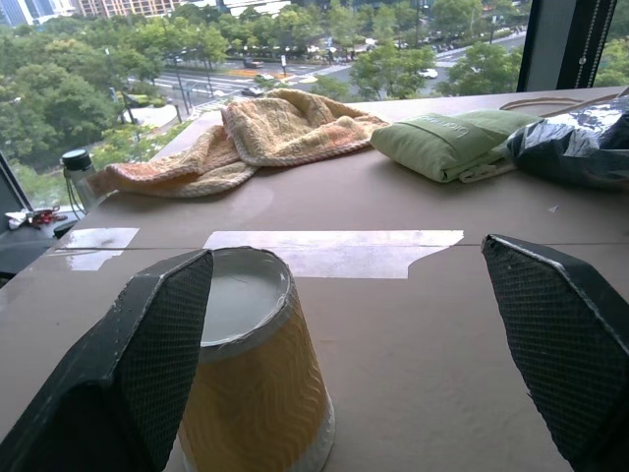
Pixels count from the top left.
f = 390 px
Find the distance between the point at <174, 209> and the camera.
41.1 cm.
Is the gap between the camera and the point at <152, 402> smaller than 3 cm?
No.
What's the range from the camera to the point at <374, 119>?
55.0 cm.
